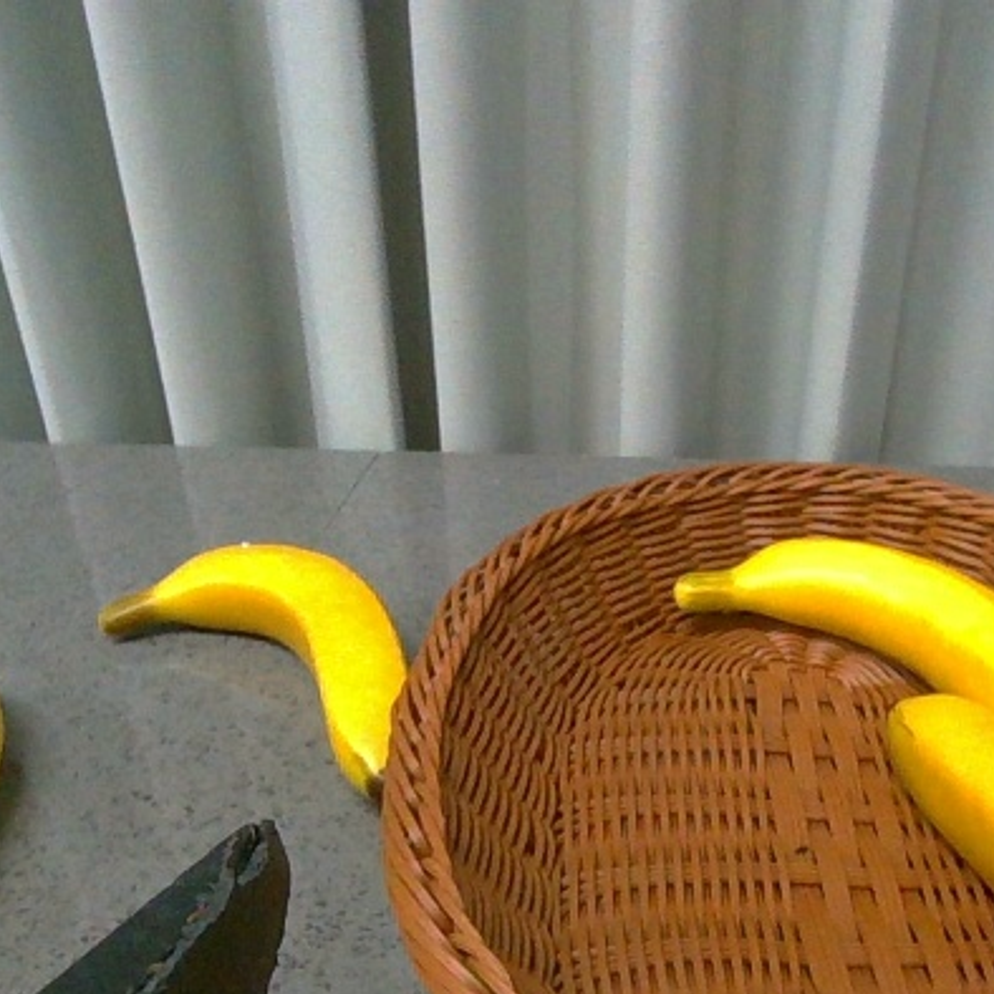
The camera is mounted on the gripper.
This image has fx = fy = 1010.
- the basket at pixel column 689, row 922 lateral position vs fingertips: Right 0.021 m
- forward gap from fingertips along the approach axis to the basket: 0.125 m
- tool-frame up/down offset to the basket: Down 0.145 m
